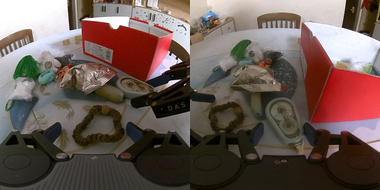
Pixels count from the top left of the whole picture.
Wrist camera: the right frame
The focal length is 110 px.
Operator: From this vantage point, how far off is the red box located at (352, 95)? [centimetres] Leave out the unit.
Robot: 10.8
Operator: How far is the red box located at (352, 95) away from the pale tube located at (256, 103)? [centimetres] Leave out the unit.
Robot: 13.8
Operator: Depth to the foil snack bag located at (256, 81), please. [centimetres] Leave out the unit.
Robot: 17.7
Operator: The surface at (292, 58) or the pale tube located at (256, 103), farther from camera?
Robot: surface at (292, 58)
